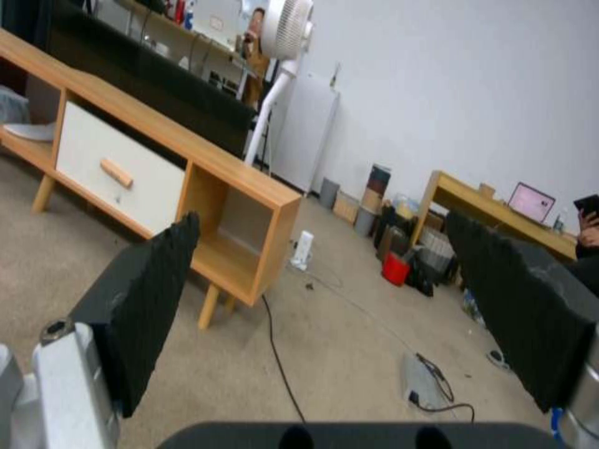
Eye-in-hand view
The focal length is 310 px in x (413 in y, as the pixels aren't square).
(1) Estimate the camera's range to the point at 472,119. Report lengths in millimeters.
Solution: 3558
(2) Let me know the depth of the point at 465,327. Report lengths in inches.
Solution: 90.4
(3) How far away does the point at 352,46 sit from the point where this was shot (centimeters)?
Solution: 370.9
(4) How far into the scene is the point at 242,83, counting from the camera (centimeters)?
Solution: 239.1
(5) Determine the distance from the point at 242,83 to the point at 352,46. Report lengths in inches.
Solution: 74.8
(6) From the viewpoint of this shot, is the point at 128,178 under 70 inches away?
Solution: yes
